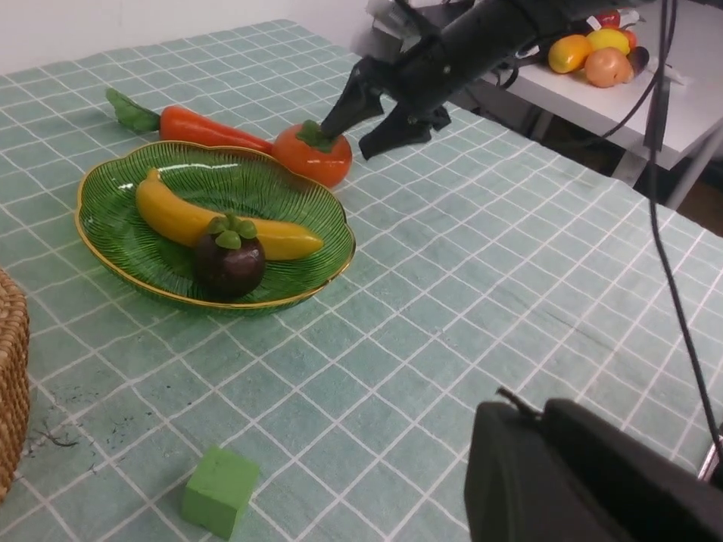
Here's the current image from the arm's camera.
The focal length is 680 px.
Question: Determine whether the green plate is narrower than 5 inches. Yes or no?
Answer: no

Question: The mangosteen near [230, 255] or the green plate: which one is nearer the camera?
Answer: the mangosteen

Question: How far should the jaws open to grab the mangosteen near [230, 255], in inches?
Answer: 2.3 inches

